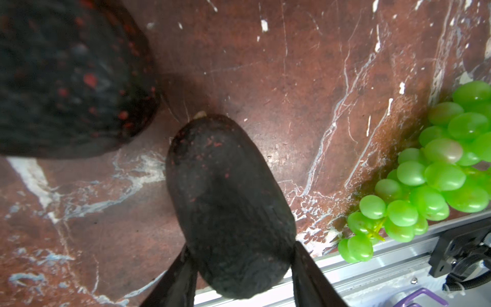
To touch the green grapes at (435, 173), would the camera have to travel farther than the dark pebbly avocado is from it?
Yes

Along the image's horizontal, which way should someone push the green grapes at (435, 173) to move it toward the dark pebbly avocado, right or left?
Left

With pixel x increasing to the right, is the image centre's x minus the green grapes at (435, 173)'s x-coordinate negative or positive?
Negative

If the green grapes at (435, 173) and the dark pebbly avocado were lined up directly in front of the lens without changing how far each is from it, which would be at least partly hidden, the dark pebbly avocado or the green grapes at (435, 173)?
The green grapes

